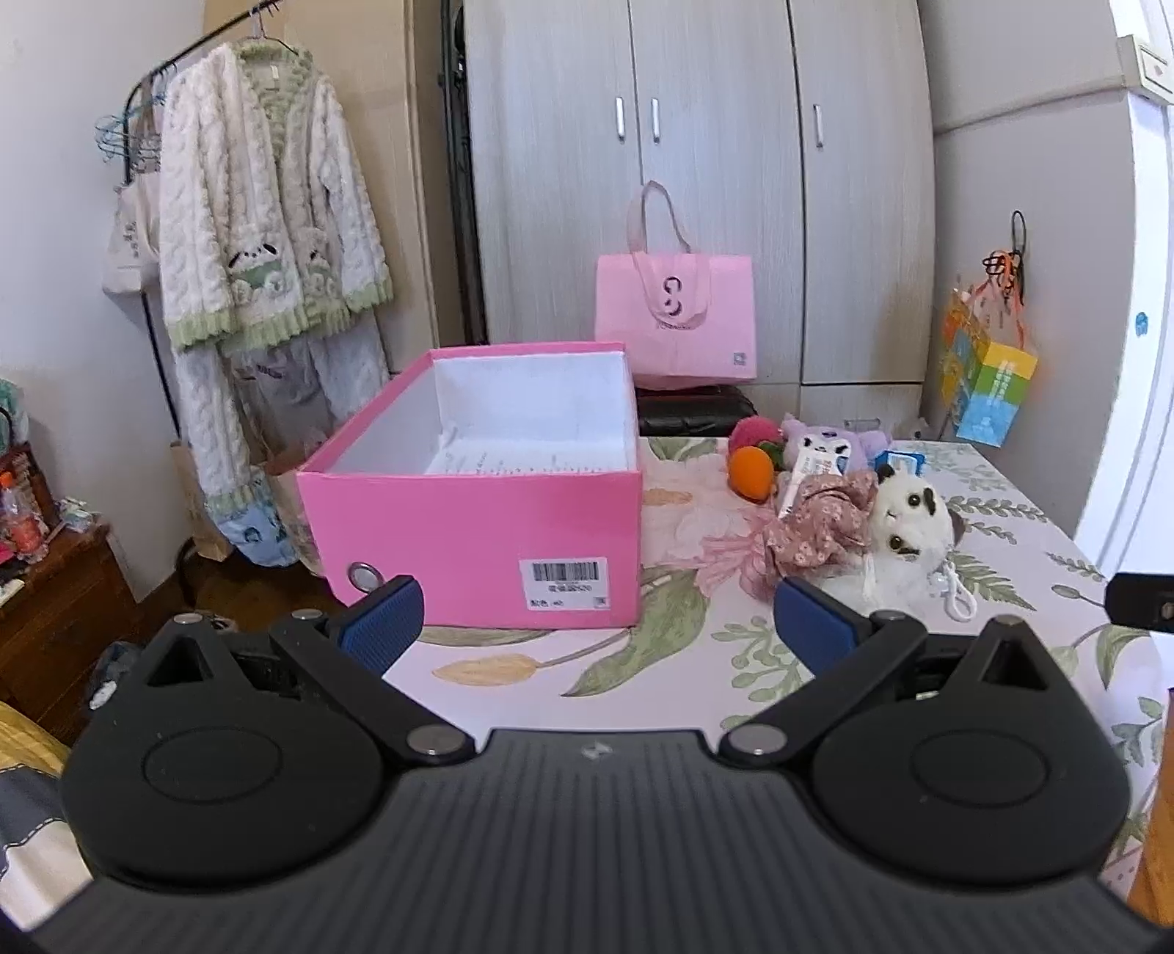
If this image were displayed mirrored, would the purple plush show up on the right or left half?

Left

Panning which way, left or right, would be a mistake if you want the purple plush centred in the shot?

Left

